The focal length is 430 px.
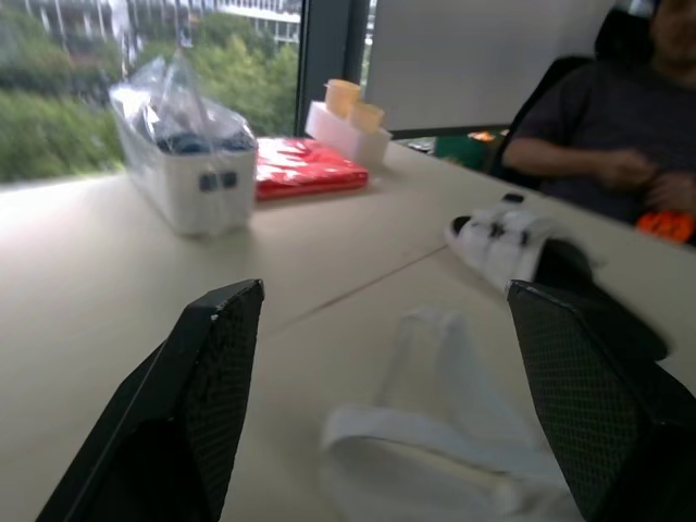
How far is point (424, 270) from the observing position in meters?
0.421

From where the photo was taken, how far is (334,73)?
85.1 cm

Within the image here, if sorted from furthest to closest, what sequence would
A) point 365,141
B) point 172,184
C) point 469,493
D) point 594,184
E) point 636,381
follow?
point 594,184 → point 365,141 → point 172,184 → point 469,493 → point 636,381

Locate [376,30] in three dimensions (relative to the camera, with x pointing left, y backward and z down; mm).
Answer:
(-53, -857, -459)

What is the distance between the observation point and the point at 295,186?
1.717 feet

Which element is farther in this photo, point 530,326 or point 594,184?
point 594,184

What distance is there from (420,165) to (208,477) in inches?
29.78

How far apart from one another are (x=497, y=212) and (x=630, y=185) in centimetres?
63.5

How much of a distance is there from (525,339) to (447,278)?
1.059 ft

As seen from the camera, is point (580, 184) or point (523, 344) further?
point (580, 184)

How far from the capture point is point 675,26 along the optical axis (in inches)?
33.65

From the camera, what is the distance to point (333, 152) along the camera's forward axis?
64.5 cm

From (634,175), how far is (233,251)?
0.850 m

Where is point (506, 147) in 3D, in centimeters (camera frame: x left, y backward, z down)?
(-35.5, -97.8, -25.7)

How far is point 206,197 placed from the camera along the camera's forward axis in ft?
1.257

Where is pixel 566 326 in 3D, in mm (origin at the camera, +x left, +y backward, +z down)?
(-38, -76, 12)

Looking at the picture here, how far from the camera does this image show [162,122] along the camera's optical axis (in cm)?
38.8

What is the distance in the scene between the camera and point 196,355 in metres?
0.064

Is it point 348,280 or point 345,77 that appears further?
point 345,77

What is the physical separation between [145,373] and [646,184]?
3.433 feet

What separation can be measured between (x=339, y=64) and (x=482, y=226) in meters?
0.574

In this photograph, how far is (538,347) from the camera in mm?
87

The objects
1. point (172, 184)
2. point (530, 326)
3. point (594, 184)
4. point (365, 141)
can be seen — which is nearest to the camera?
point (530, 326)
